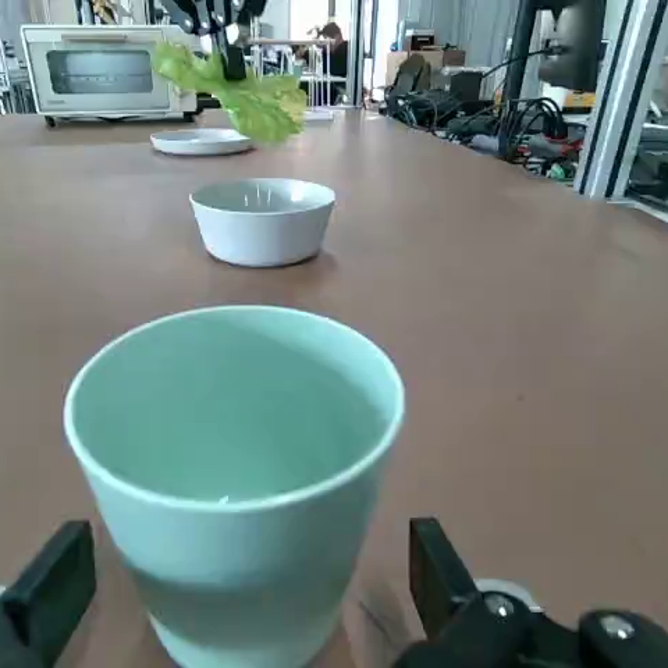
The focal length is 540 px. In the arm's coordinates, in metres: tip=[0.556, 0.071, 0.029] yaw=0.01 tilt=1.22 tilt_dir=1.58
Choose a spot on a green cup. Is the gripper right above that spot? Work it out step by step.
Green cup: at (234, 472)
Spot straight below the gripper: (258, 595)
Offset right in the picture ~ -0.008 m
Offset up in the picture ~ 0.023 m
Picture right, in the arm's axes = (cos(yaw), sin(yaw)) = (cos(0.01), sin(0.01)) = (1.000, 0.010)
Picture up, in the arm's axes = (-sin(yaw), cos(yaw)) = (-0.010, 1.000)
Move = offset right * picture right + offset up * picture up = -0.008 * (1.000, 0.010) + 0.023 * (-0.010, 1.000) = (-0.008, 0.023) m
New position = tip + move = (0.556, 0.071) + (-0.008, 0.023) = (0.548, 0.094) m
Length of the move = sqrt((-0.008)**2 + 0.023**2) = 0.024 m
Lined up (within 0.02 m)? 0.024 >= 0.02, so no
